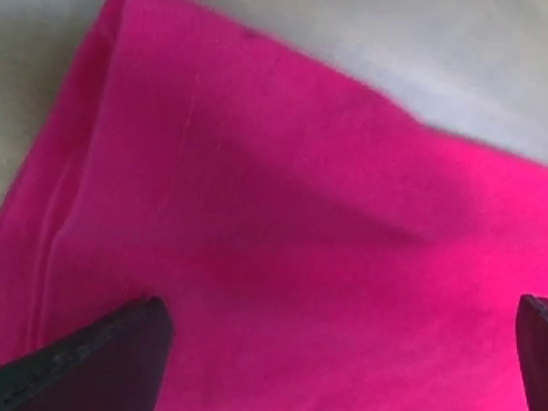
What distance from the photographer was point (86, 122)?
0.144 meters

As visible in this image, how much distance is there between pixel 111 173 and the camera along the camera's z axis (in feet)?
0.478

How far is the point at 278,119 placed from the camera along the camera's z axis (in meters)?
0.151

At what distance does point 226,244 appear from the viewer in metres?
0.156

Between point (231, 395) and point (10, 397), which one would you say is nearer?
point (10, 397)

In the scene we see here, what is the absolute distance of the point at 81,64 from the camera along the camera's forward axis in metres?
0.142

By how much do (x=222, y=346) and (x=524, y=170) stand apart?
0.307ft

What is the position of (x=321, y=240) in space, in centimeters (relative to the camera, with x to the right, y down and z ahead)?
(1.2, 0.9, 16.1)

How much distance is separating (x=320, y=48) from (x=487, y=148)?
2.11 inches

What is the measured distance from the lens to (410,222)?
16.4cm

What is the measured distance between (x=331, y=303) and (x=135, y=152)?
6.1cm

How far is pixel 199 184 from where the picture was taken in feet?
0.493

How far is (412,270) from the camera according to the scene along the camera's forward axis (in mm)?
167

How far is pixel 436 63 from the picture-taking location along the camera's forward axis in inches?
6.25

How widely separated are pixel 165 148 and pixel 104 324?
0.041 meters

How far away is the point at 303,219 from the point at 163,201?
0.033 m

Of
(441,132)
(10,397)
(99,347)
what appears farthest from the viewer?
(441,132)

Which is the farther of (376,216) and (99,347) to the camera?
(376,216)

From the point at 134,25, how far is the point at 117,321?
0.061 m

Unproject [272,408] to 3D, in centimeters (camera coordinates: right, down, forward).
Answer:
(0.0, 5.4, 17.1)

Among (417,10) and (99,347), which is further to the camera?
(417,10)

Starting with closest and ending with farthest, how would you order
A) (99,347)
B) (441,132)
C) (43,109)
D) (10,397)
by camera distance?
(10,397) → (99,347) → (43,109) → (441,132)

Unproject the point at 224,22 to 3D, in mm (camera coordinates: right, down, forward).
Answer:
(-10, -40, 145)
